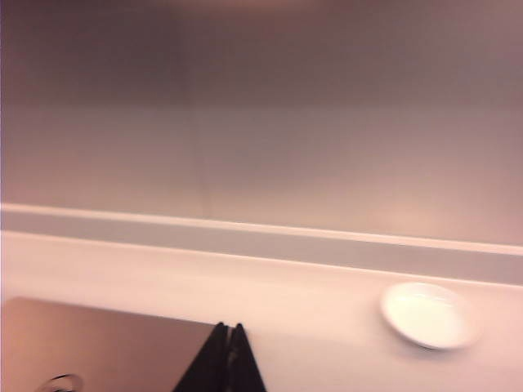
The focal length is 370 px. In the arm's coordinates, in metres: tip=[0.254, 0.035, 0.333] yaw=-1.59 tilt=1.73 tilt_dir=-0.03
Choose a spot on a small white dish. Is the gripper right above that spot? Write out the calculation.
Small white dish: pixel (427, 314)
Where the gripper would land: below the image
Offset right in the image ≈ 0.194 m
Offset up in the image ≈ 0.292 m
Image right, in the arm's axes = (cos(yaw), sin(yaw)) = (cos(-1.59), sin(-1.59)) = (-0.019, -1.000)
Image up, in the arm's axes = (-sin(yaw), cos(yaw)) = (1.000, -0.019)
Move = offset right × image right + offset up × image up = 0.194 × (-0.019, -1.000) + 0.292 × (1.000, -0.019) = (0.288, -0.200) m
New position = tip + move = (0.254, 0.035) + (0.288, -0.200) = (0.542, -0.165) m
Distance to move = √(0.288² + (-0.200)²) = 0.351 m
Lined up (within 0.02 m)? 0.351 ≥ 0.02, so no
